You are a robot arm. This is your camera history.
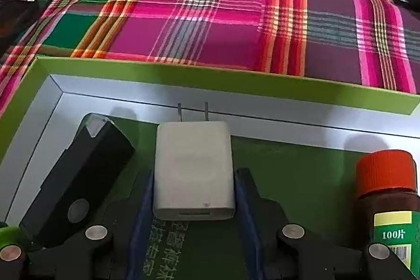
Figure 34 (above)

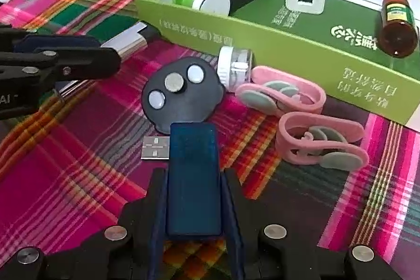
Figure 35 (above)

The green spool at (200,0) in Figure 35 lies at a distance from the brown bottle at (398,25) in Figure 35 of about 14.5 cm.
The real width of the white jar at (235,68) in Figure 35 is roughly 2.0 cm.
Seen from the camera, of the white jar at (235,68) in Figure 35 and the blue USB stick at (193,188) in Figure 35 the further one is the white jar.
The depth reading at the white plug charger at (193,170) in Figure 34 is 11.4 cm.
